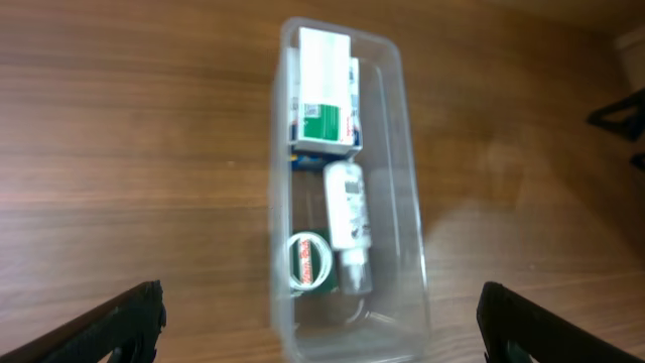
the spot at pixel (49, 102) or the spot at pixel (579, 256) nearer to camera spot at pixel (49, 102)
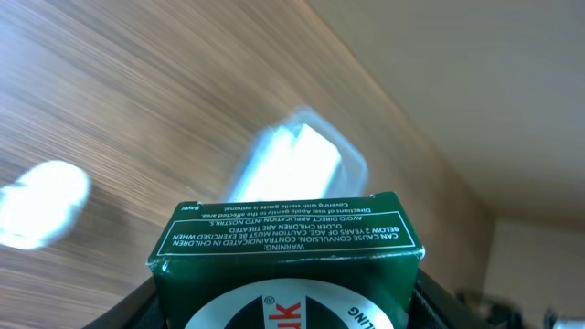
the spot at pixel (506, 93) or the spot at pixel (145, 111) nearer to camera spot at pixel (145, 111)
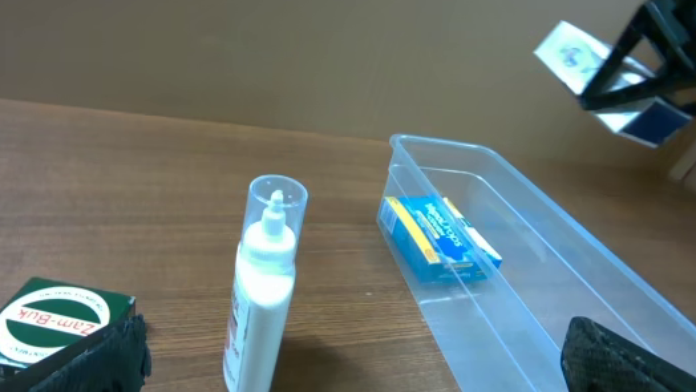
the spot at pixel (687, 265) or the spot at pixel (694, 122) nearer to camera spot at pixel (687, 265)
